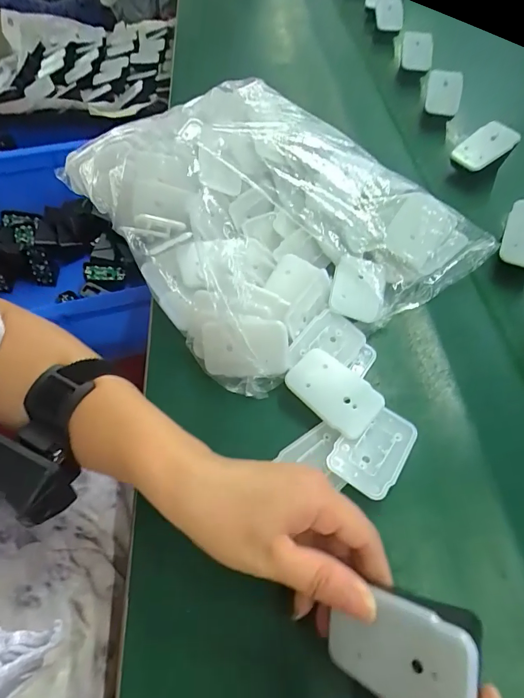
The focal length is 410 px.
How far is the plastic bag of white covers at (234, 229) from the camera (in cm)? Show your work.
Opposite edges: (198, 97), (375, 332)
Physical size: about 27.5 cm
Size in the image = sqrt((375 - 198)^2 + (332 - 97)^2) = 294 px
Depth = focal length * physical size / size in the image = 410 * 27.5 / 294 = 38.4 cm
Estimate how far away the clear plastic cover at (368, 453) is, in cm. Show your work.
Opposite edges: (398, 415), (350, 485)
Physical size: about 6.0 cm
Size in the image = sqrt((398 - 350)^2 + (485 - 415)^2) = 85 px
Depth = focal length * physical size / size in the image = 410 * 6.0 / 85 = 28.9 cm
